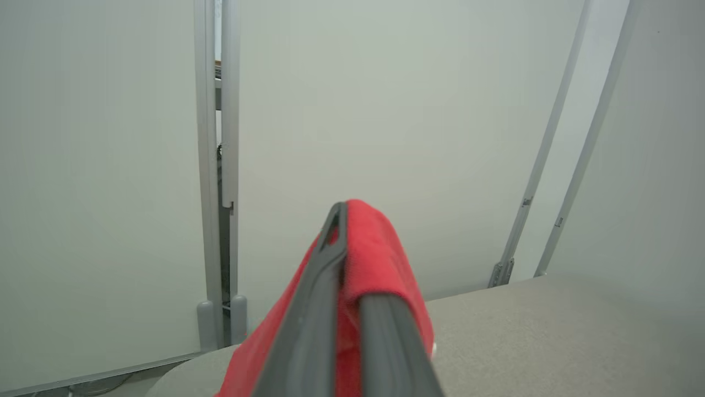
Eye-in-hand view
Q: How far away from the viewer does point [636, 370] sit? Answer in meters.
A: 0.436m.
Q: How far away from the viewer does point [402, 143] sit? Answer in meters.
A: 0.700m.
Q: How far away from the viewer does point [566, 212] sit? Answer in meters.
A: 0.894m.
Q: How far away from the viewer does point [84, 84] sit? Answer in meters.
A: 0.422m.
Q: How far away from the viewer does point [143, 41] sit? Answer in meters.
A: 0.437m.
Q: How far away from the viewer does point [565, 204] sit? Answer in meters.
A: 0.891m.
